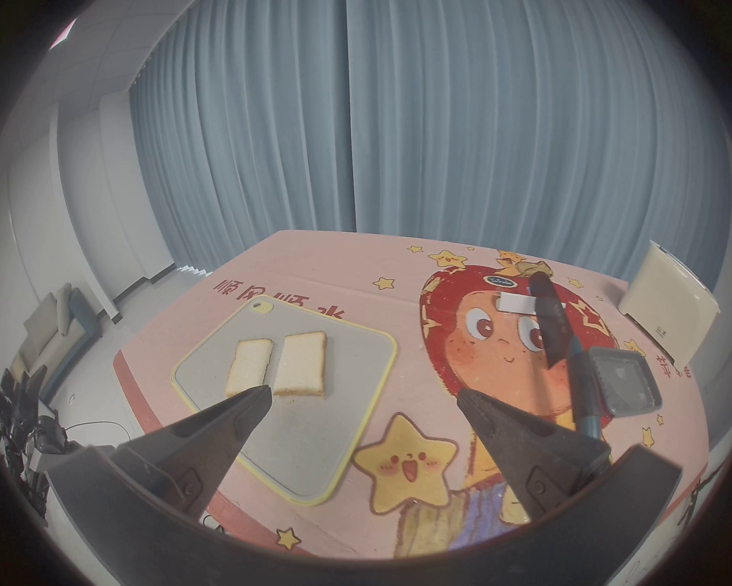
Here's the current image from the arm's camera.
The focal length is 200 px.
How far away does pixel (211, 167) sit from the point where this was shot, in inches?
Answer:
44.3
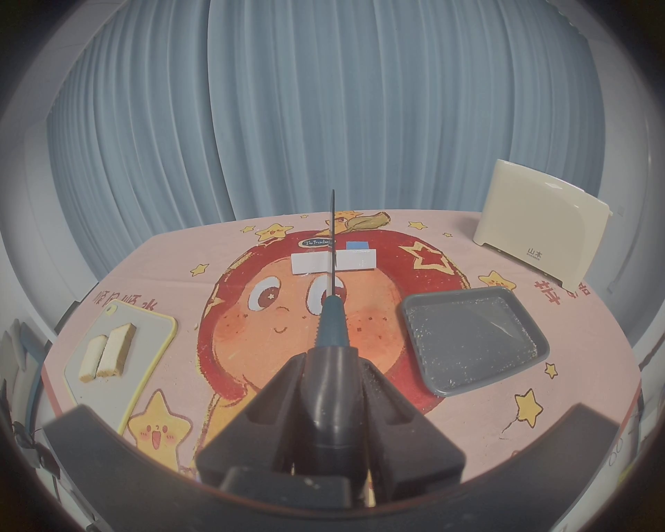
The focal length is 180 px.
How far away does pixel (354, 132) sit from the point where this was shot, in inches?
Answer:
27.9
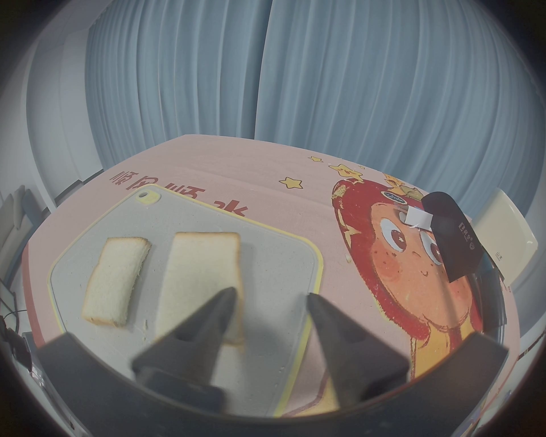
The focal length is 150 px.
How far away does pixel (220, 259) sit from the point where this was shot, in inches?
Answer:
4.9
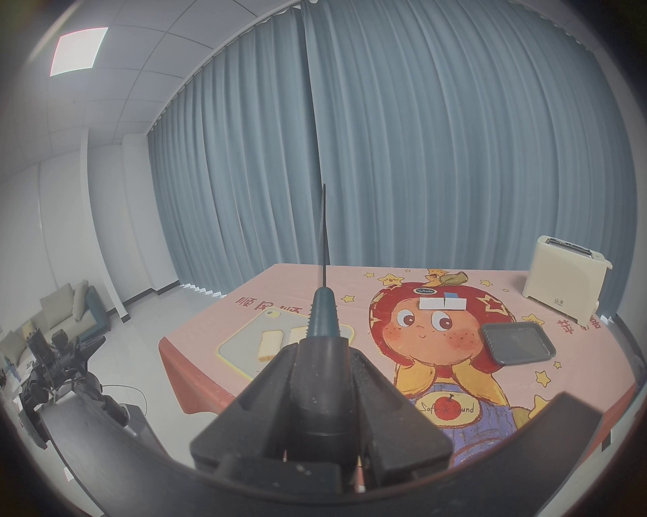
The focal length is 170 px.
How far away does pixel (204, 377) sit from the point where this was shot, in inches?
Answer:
10.1
